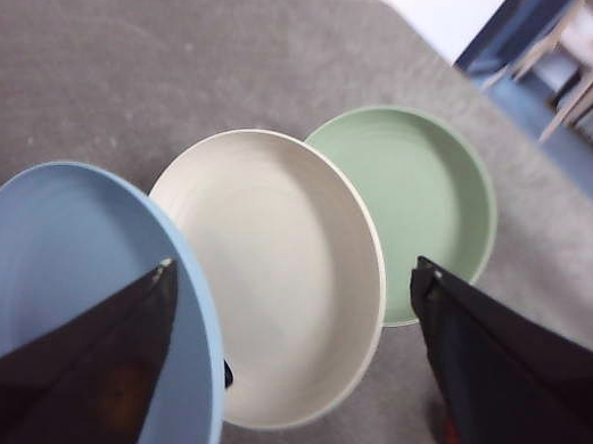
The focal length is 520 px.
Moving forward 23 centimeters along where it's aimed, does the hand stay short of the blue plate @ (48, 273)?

No.

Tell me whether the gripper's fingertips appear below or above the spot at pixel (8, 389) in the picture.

Above.

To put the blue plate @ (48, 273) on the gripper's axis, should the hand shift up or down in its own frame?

down

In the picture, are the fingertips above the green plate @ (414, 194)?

No.

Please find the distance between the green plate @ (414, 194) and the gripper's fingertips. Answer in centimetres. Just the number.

39.0

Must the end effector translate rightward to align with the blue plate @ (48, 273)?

No.

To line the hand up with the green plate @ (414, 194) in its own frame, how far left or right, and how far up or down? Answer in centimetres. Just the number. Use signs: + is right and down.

(11.6, 12.6)

